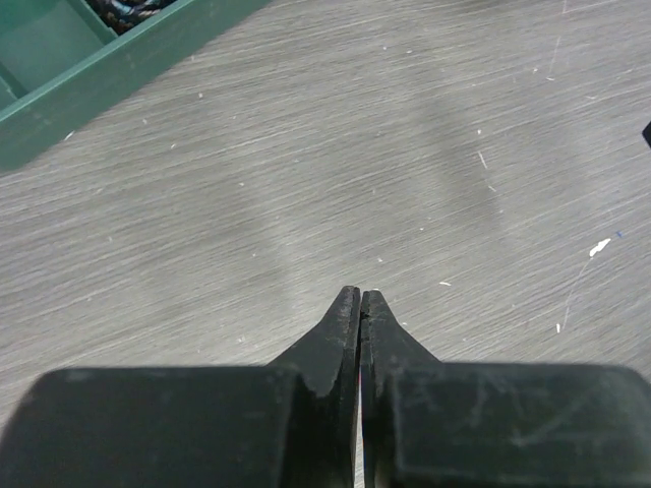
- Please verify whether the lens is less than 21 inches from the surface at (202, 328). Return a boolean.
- true
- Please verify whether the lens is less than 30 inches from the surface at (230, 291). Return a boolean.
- true
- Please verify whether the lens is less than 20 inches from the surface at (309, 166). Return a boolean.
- true
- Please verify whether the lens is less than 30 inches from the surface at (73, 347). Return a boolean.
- true
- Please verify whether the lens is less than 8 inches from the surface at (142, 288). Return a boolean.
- false
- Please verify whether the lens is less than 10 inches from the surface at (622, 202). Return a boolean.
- false
